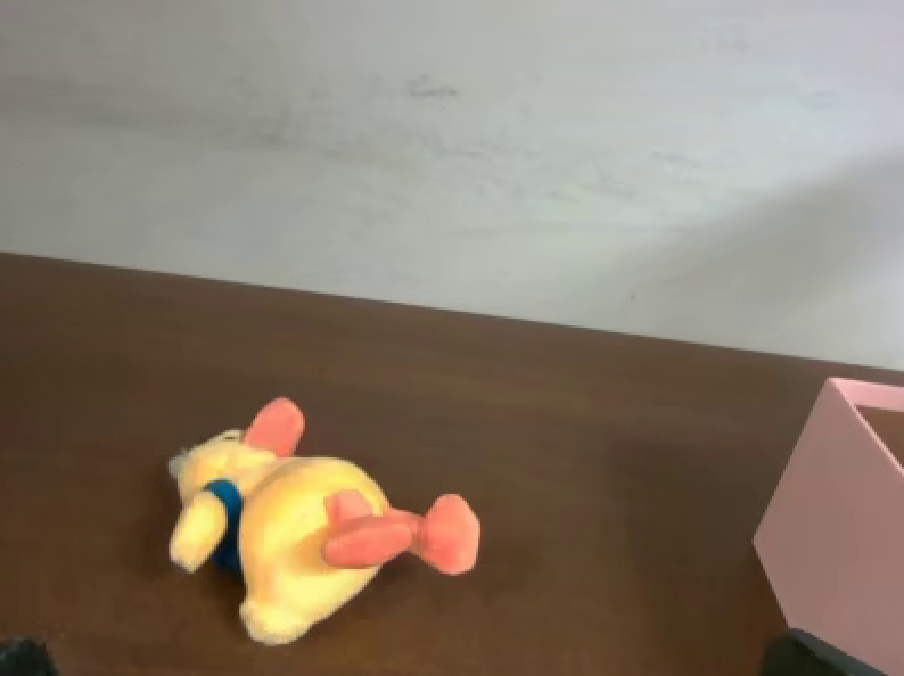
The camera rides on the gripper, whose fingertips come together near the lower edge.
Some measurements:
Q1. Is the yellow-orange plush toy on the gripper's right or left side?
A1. left

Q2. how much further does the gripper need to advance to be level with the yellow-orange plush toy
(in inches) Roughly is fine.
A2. 7 in

